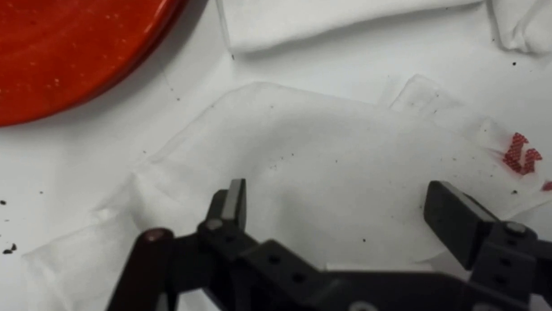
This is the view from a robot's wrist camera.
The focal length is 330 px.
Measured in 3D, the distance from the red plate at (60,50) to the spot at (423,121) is 0.195 metres.
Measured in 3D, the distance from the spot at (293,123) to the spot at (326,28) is 0.054 metres.
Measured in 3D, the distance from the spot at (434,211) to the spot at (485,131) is 0.068 metres.
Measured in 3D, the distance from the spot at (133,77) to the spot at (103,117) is 0.032 metres.
